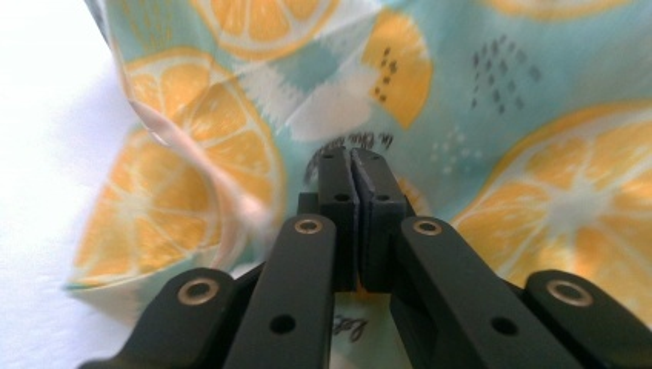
At what distance from the camera does pixel (x=426, y=272) appear? -> Seen from the camera, pixel (x=426, y=272) lies at a depth of 6.1 cm.
From where the camera sits, does pixel (x=445, y=334) lie nearer than pixel (x=62, y=214)? -> yes
Which lies at a shorter distance from the camera: pixel (x=386, y=177) or pixel (x=419, y=248)? -> Between pixel (x=419, y=248) and pixel (x=386, y=177), the nearer to the camera turns out to be pixel (x=419, y=248).
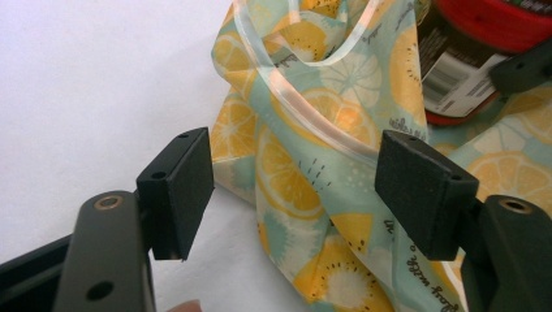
At what distance from the camera does the tub @ (x=486, y=39) appear? -> Seen from the camera, the tub @ (x=486, y=39) lies at a depth of 12.8 cm.
From where the camera sits, does the bag @ (x=313, y=161) lie nearer than pixel (x=164, y=183)? -> no
Which lies at a shorter distance from the camera: pixel (x=436, y=113) or pixel (x=434, y=33)? -> Between pixel (x=434, y=33) and pixel (x=436, y=113), the nearer to the camera turns out to be pixel (x=434, y=33).
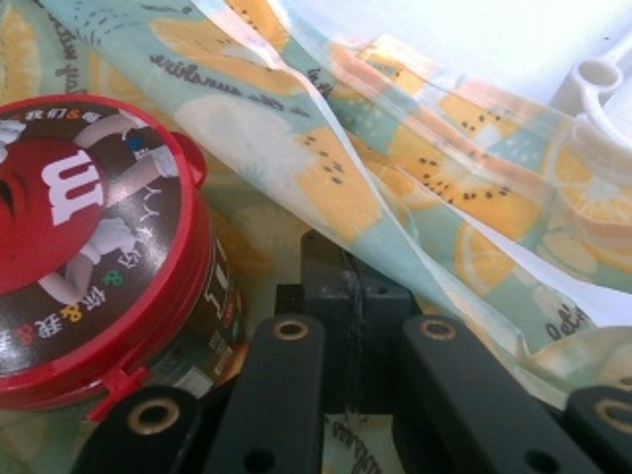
At what distance from the camera does the tub @ (x=32, y=245) appear? -> Seen from the camera, the tub @ (x=32, y=245) lies at a depth of 7.3 cm.
From where the camera sits, does pixel (x=623, y=180) lie nearer than pixel (x=303, y=372)? -> no
Which lies at a shorter distance from the camera: pixel (x=394, y=301) or pixel (x=407, y=42)? -> Between pixel (x=407, y=42) and pixel (x=394, y=301), the nearer to the camera turns out to be pixel (x=394, y=301).
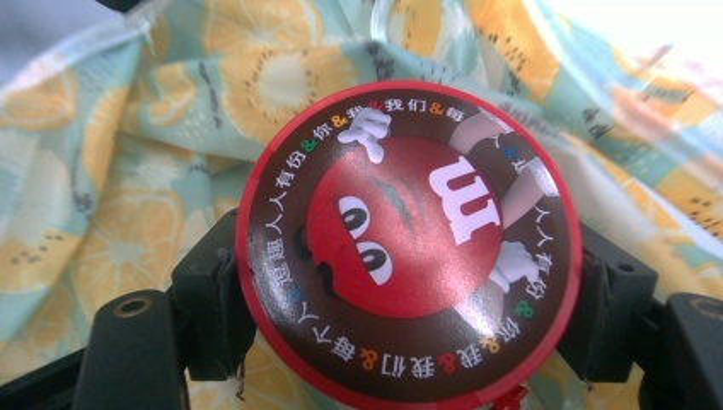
At what distance from the camera does the round red candy tub @ (x=410, y=279) appear? -> Seen from the camera, the round red candy tub @ (x=410, y=279) lies at a depth of 7.1 cm.
From where the camera sits, does pixel (x=65, y=251) lie nearer than pixel (x=425, y=45)? -> yes
Which lies at a shorter distance from the camera: pixel (x=416, y=134) or pixel (x=72, y=87)? -> Between pixel (x=72, y=87) and pixel (x=416, y=134), the nearer to the camera turns out to be pixel (x=416, y=134).
